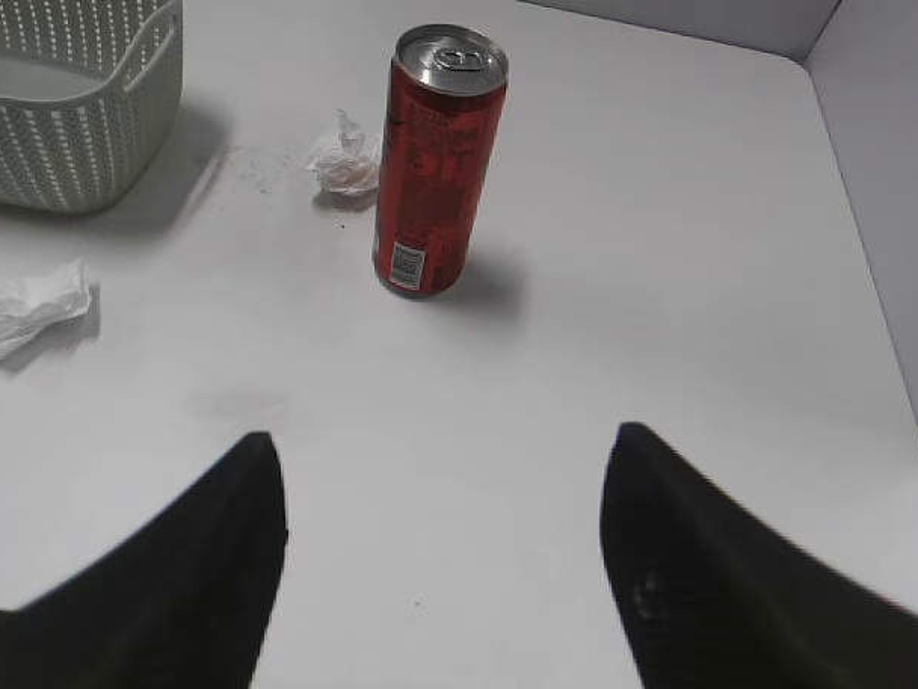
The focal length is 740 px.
1. Suppose the picture is shown in a mirror. Does the basket at x=76, y=105 then appear on the right?
yes
2. If a wipe transition reveals the image starting from the left edge, is the gripper revealed before or after the tissue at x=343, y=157?
after
